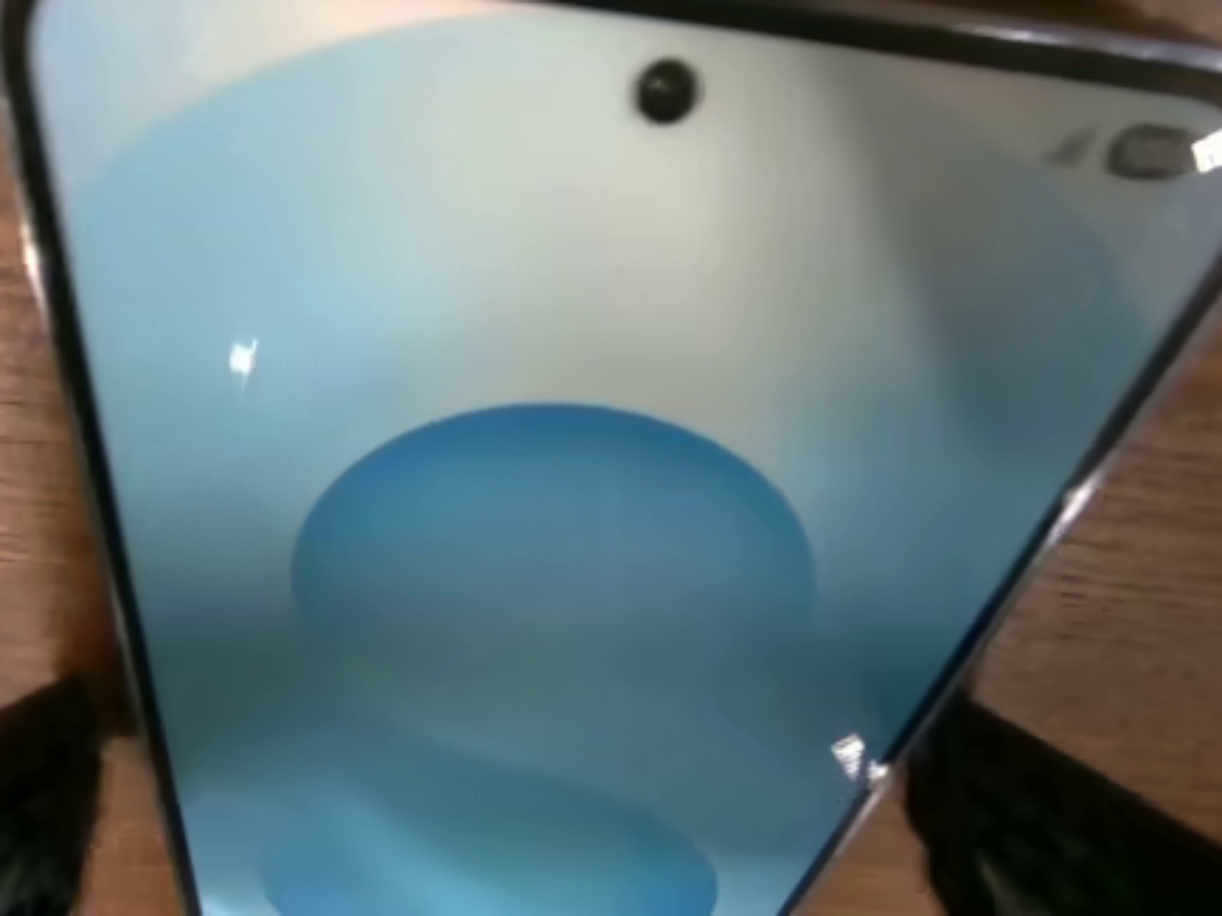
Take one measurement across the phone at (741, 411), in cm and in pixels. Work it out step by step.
Actual size ≈ 7.8 cm
Opposite edges: (74, 411), (1139, 411)
Size in pixels = 1139 - 74 = 1065 px
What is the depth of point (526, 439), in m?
0.065
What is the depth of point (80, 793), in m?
0.090
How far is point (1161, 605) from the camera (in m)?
0.083
